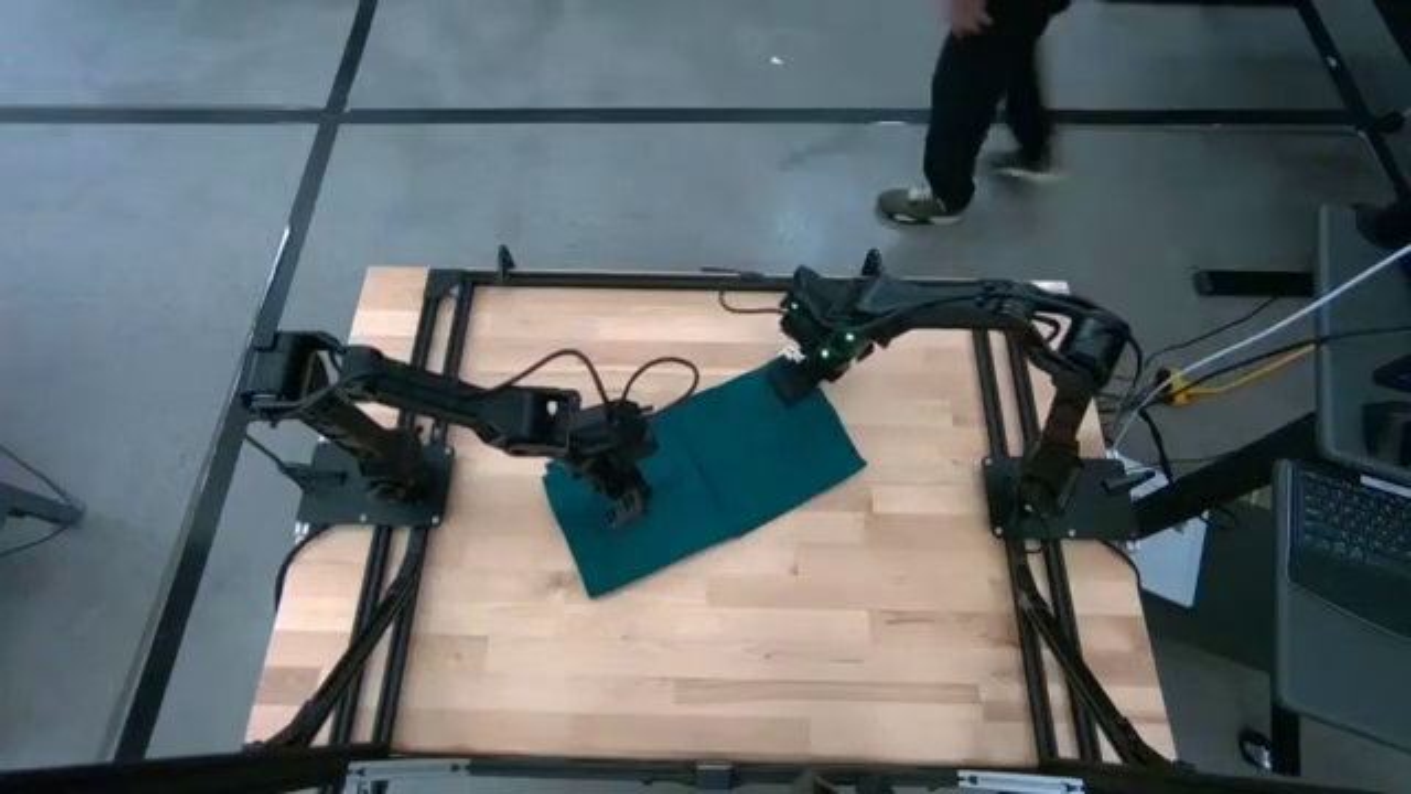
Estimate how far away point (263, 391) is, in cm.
66.9
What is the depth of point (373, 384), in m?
0.692
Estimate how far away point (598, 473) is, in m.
0.896
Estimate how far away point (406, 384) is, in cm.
71.7
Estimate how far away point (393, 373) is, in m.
0.710
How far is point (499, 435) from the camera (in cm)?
78.0
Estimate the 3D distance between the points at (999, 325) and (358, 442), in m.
0.737
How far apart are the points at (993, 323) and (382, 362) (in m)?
0.635
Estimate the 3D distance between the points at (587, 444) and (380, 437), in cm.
27.0
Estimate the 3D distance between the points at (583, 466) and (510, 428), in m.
0.129
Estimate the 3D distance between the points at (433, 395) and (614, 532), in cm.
28.4
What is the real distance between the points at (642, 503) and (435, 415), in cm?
27.0
